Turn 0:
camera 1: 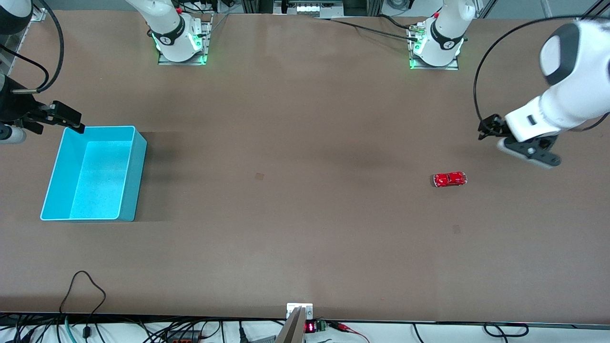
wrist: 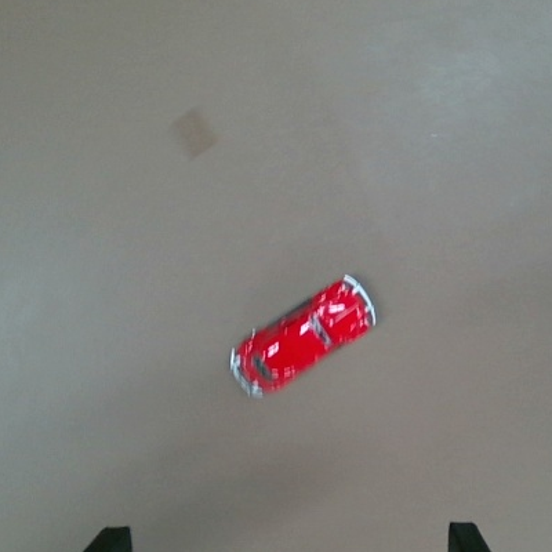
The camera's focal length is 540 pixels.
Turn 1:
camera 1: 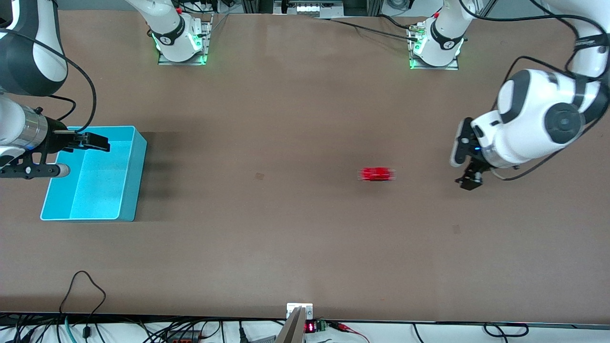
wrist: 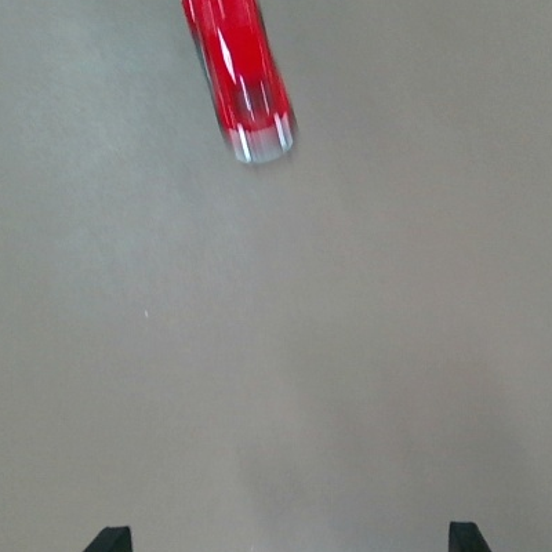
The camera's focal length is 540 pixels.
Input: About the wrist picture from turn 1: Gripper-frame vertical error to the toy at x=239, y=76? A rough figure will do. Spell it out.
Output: up: two hundred five millimetres
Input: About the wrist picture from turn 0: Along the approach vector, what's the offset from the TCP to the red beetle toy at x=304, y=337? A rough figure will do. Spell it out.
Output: two hundred forty-one millimetres
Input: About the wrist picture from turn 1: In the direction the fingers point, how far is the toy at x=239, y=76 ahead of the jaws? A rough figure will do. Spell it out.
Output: one hundred eighty-three millimetres
